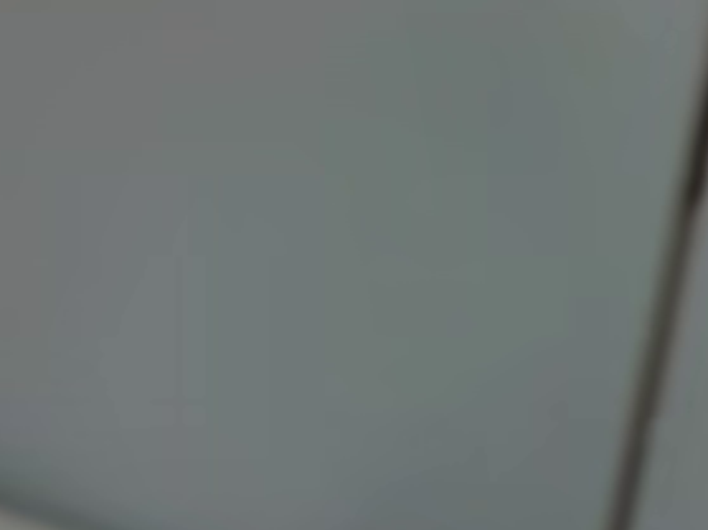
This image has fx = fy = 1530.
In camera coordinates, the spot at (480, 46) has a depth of 50 cm.
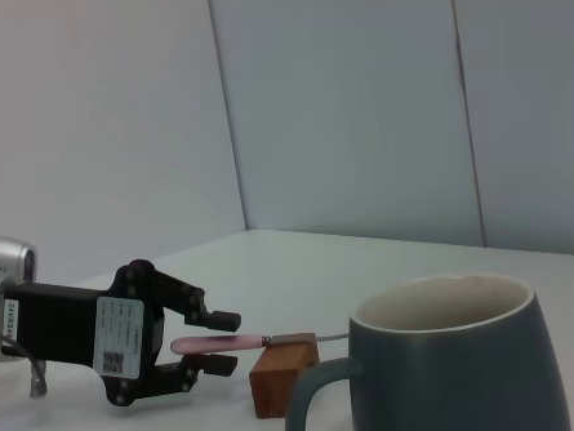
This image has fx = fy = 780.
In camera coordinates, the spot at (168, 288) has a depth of 51 cm.
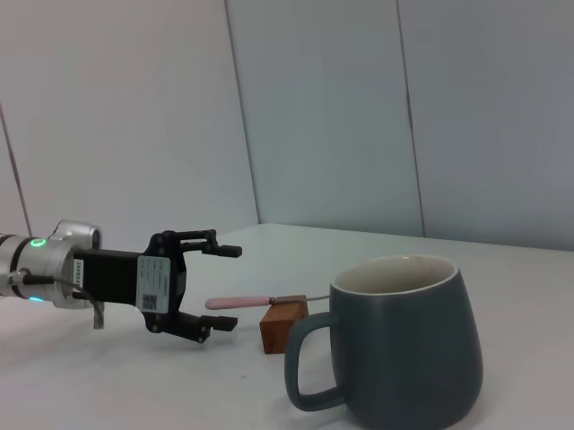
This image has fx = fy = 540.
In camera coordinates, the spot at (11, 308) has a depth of 77 cm.
